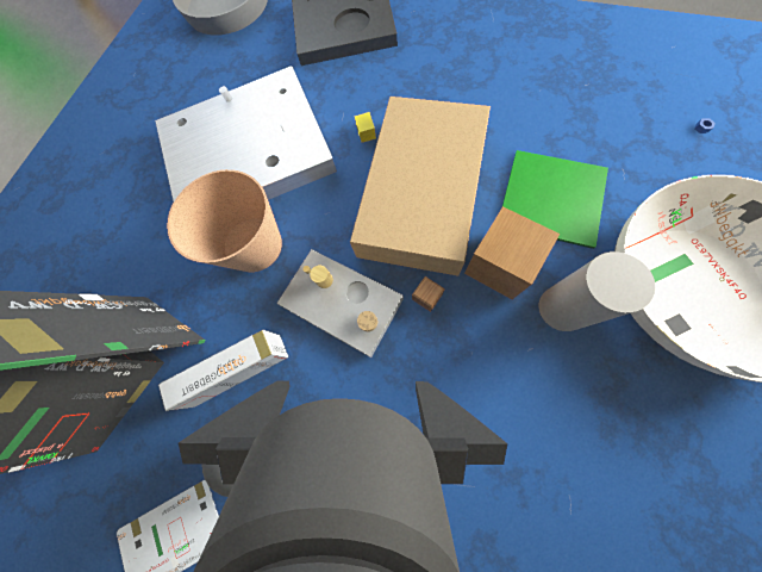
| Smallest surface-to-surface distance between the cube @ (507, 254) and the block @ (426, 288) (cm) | 3.1 |
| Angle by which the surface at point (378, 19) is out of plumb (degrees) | 90 |
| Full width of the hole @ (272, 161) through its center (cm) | 1.6 |
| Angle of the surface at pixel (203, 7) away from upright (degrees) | 90 |
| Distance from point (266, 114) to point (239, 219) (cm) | 13.0 |
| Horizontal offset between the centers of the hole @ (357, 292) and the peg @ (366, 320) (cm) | 3.1 |
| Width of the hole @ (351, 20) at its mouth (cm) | 4.7 |
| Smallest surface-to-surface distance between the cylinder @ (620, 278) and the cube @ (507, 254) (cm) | 2.1 |
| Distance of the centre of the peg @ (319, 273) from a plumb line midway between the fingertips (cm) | 10.9 |
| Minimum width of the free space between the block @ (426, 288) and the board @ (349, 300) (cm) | 0.9 |
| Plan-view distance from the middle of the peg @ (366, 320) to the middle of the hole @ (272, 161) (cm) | 20.7 |
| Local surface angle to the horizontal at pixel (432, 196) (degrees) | 0 |
